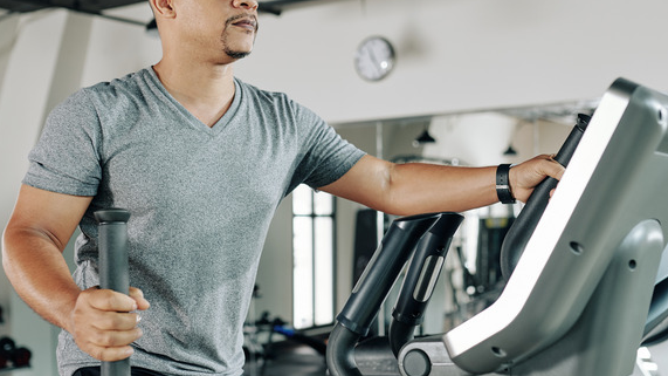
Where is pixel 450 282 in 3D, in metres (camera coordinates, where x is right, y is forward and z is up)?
(0.74, 5.07, -0.60)

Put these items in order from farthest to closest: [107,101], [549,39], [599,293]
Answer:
[549,39], [107,101], [599,293]

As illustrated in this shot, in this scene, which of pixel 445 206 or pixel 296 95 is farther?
pixel 296 95

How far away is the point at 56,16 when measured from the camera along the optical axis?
655 centimetres

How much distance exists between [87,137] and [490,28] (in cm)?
396

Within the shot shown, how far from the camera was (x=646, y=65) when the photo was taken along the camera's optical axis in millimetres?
4449

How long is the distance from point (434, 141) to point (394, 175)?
357cm

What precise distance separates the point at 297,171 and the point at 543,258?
0.92 meters

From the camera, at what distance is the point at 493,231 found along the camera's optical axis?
5007mm

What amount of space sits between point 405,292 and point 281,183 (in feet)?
1.65

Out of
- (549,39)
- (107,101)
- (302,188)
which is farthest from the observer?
(302,188)

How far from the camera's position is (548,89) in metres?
4.75

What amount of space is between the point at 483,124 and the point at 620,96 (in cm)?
425

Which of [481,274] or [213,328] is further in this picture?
[481,274]

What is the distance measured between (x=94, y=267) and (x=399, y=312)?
592mm

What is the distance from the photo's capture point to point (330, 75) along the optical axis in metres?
5.57

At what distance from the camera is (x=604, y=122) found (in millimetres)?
810

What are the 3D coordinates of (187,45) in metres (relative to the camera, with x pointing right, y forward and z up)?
(-0.27, 1.52, 0.27)

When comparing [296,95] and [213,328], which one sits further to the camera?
[296,95]

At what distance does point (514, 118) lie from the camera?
16.1 feet

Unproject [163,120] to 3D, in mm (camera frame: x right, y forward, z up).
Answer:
(-307, 1461, 122)

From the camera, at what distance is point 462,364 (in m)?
0.97

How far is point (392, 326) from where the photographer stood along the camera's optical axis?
1.15 m
